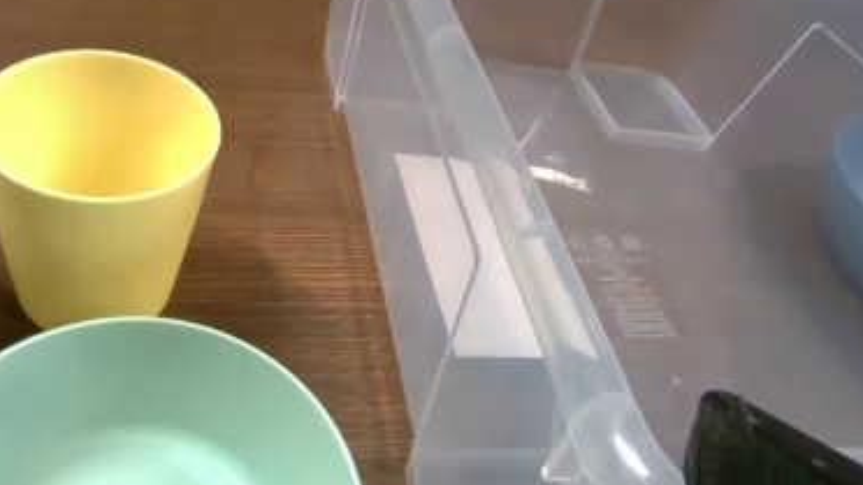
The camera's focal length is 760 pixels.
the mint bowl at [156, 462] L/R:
left
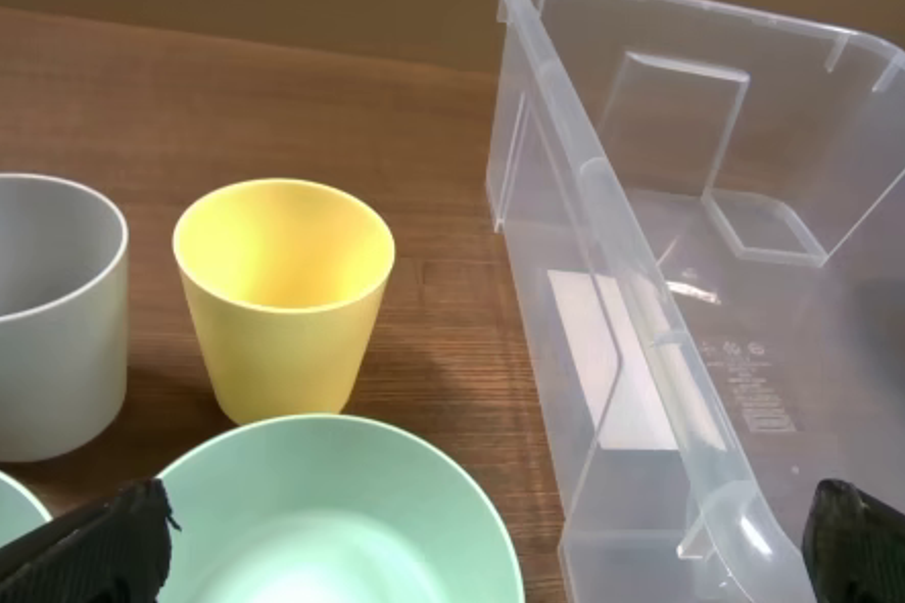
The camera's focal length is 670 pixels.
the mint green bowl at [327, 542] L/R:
left
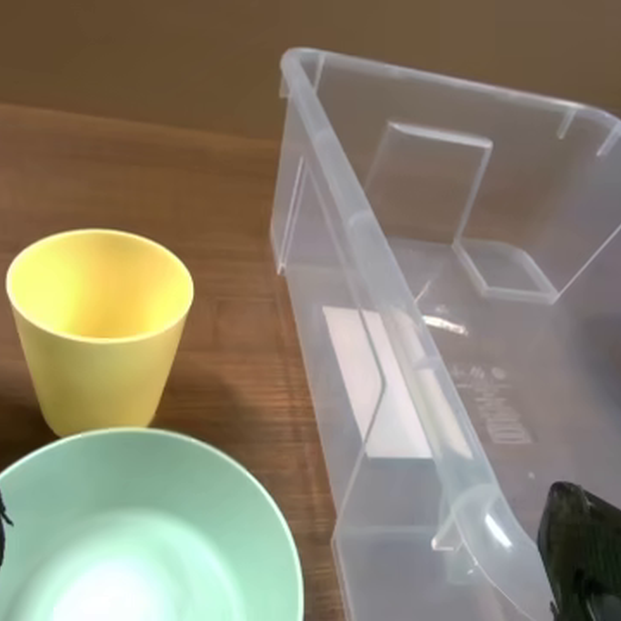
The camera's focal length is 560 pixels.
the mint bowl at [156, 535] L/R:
left
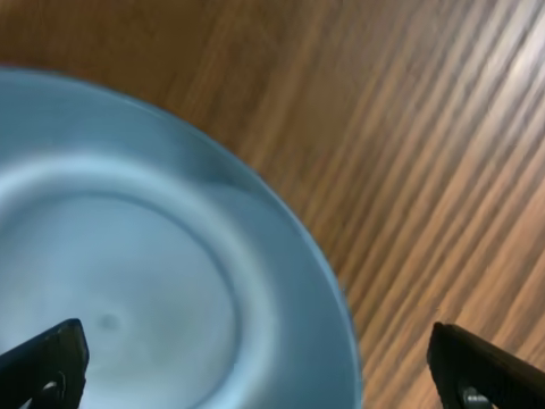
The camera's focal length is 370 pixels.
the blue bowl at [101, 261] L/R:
left
